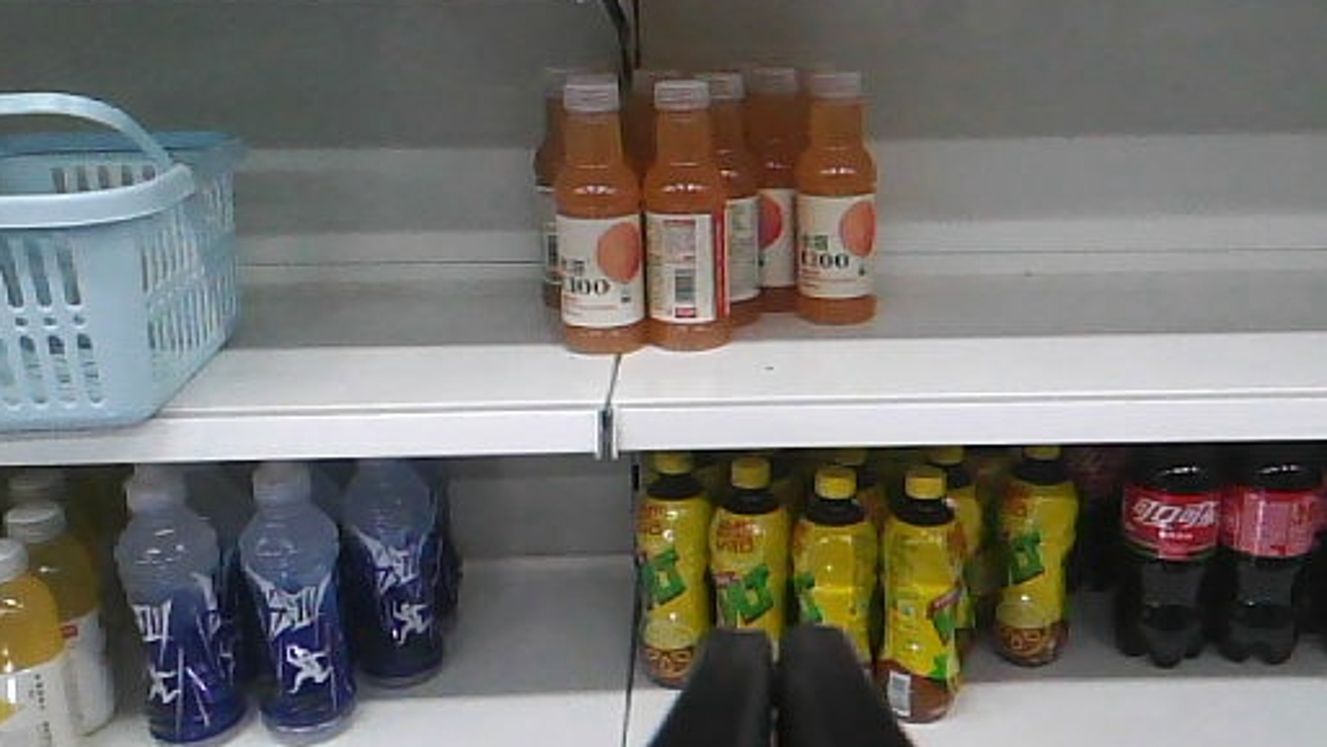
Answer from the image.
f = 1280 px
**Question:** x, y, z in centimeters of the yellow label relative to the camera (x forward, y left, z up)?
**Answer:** 98.6, -11.6, -13.1

